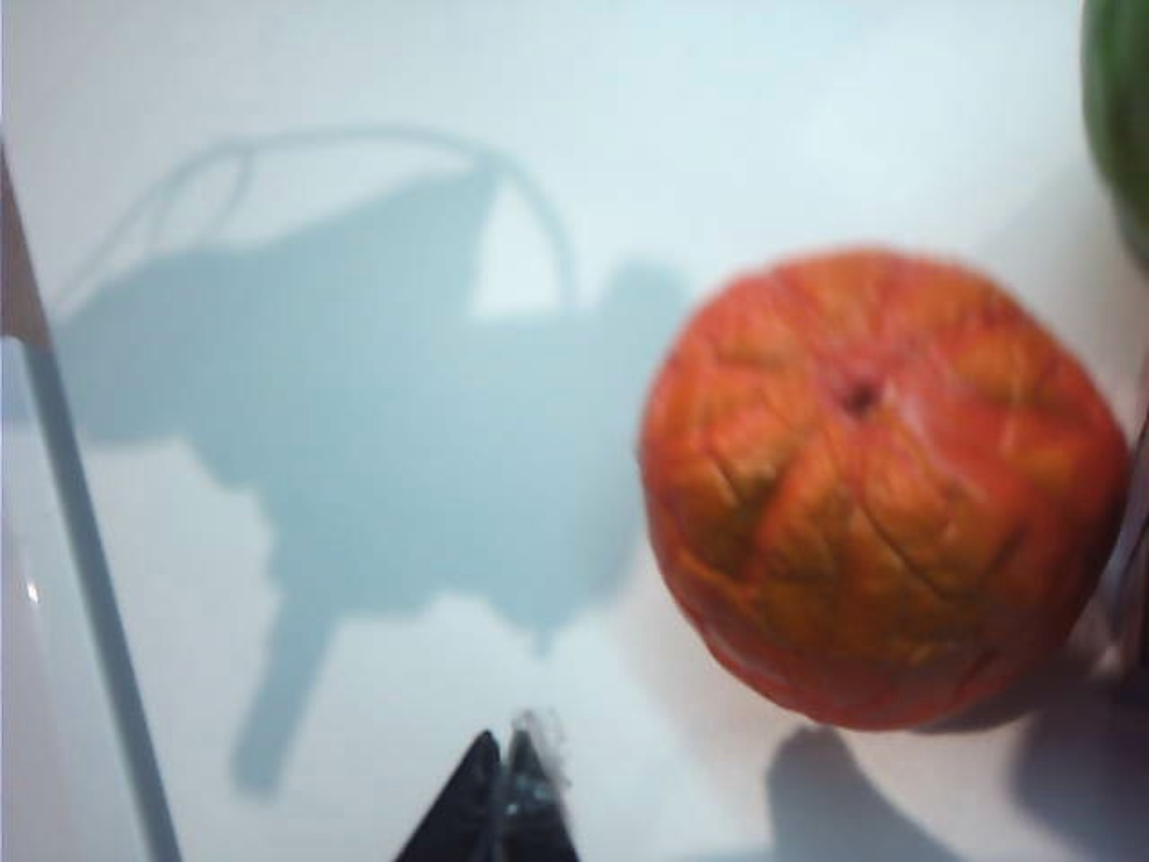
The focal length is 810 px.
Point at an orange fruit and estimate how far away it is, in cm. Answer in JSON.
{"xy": [887, 467], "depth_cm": 10.0}
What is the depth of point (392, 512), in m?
0.230
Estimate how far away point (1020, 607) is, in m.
0.101
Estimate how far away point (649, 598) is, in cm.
18.6
